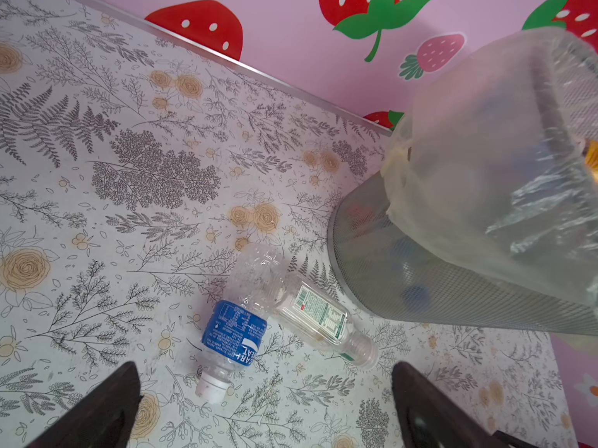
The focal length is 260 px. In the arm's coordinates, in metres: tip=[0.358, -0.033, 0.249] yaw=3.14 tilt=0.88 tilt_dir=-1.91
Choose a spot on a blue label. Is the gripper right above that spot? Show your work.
Blue label: pixel (233, 333)
Where the gripper would land: (188, 346)
Error right in the picture ≈ 0.036 m
Error up in the picture ≈ 0.013 m
Picture right, in the arm's axes = (cos(yaw), sin(yaw)) = (cos(3.14), sin(3.14)) = (-1.000, 0.002)
Picture up, in the arm's axes = (-sin(yaw), cos(yaw)) = (-0.002, -1.000)
Move = error right × picture right + error up × picture up = 0.036 × (-1.000, 0.002) + 0.013 × (-0.002, -1.000) = (-0.036, -0.013) m
New position = tip + move = (0.358, -0.033) + (-0.036, -0.013) = (0.322, -0.046) m
Distance to move = √((-0.036)² + (-0.013)²) = 0.038 m
Lined up (within 0.02 m)? 0.038 ≥ 0.02, so no
